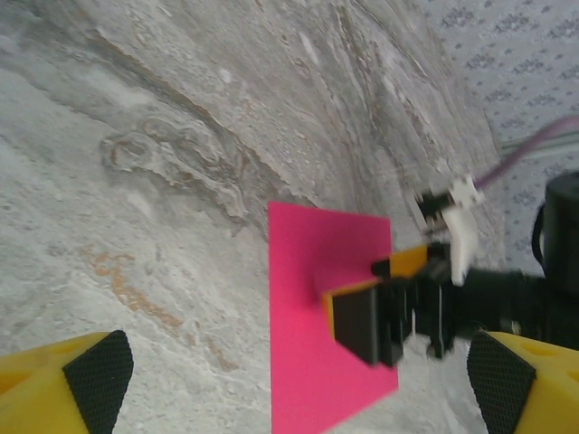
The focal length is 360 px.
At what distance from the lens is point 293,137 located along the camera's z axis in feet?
1.00

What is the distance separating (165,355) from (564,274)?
23.5 centimetres

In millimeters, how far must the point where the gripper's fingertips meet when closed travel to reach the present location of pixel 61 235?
143

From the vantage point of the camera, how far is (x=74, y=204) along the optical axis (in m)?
0.18

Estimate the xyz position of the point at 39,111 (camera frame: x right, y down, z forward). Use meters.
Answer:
(-0.124, -0.052, 0.172)

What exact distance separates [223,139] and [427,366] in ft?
1.25

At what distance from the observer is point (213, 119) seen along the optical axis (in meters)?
0.25

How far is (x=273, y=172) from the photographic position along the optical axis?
0.28m

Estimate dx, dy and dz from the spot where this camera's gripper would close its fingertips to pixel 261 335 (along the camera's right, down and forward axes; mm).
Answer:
(-25, 51, 164)

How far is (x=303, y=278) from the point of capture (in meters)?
0.30

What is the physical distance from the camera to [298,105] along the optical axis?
0.31 metres

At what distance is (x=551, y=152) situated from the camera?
32.57 inches

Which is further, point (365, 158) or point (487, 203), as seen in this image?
point (487, 203)

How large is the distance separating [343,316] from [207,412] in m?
0.11

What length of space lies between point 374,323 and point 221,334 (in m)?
0.10

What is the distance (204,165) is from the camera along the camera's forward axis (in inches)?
9.33

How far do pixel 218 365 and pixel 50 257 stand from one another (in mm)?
120

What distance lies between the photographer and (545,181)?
0.82m

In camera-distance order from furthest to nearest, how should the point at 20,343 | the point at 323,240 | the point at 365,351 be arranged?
1. the point at 323,240
2. the point at 365,351
3. the point at 20,343

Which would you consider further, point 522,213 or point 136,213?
point 522,213

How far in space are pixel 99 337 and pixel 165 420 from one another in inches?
5.92

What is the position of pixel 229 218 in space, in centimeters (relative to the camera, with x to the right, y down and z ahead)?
(-4.5, 0.1, 24.8)

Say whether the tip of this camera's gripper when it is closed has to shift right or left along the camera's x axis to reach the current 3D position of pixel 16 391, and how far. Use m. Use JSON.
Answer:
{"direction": "left", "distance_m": 0.049}

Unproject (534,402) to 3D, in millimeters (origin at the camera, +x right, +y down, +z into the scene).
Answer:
(46, 36, 68)

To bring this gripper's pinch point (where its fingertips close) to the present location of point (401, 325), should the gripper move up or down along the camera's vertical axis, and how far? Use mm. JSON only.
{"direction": "down", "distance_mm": 39}

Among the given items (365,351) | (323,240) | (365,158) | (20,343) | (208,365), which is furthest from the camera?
(365,158)

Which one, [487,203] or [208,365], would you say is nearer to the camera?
[208,365]
